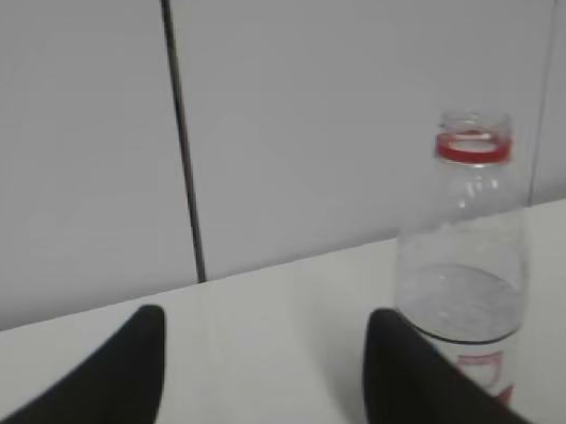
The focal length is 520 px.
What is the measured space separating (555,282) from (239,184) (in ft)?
0.982

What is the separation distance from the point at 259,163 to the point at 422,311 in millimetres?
288

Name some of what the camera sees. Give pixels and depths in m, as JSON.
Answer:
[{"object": "bottle", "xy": [465, 274], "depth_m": 0.239}]

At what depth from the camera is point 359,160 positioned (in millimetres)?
548

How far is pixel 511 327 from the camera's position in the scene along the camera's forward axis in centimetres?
24.6

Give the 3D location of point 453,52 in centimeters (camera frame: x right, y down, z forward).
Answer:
(17.1, -16.1, 53.4)

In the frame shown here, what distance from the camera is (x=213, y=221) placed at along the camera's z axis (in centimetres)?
51.7

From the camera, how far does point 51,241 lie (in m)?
0.474

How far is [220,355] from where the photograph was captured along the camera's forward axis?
42.0 cm

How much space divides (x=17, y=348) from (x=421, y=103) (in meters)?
0.444

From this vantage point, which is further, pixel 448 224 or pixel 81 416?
pixel 448 224

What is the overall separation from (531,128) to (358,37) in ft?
0.812

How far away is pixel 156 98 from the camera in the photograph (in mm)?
453

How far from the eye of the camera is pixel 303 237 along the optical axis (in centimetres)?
56.1

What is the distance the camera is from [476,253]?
0.236 meters

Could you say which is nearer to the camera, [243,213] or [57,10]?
[57,10]

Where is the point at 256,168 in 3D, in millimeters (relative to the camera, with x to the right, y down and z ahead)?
(-26, -42, 511)

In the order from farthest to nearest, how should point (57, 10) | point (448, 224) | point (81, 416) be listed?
point (57, 10), point (448, 224), point (81, 416)
